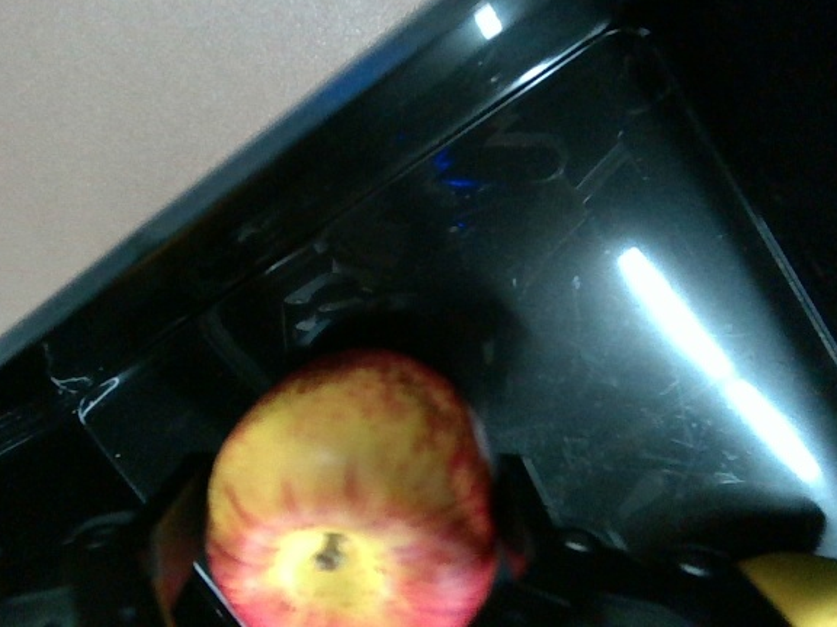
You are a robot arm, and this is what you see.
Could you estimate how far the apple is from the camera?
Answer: 12.1 centimeters
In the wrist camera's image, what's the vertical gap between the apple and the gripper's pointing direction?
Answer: up: 2.3 centimeters
